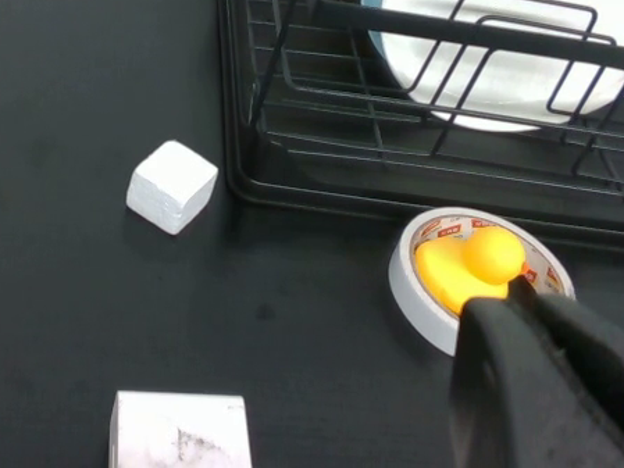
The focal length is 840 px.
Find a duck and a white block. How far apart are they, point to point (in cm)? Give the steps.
Duck: at (470, 264), depth ≈ 44.4 cm
White block: at (173, 186), depth ≈ 44.7 cm
Offset in the image plane ≈ 16.2 cm
Depth offset = 44.7 - 44.4 = 0.3 cm
Distance = √(offset in the image plane² + depth offset²) = √(16.2² + 0.3²) = 16.2 cm
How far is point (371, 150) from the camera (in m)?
0.489
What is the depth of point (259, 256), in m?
0.457
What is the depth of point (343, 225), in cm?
48.7
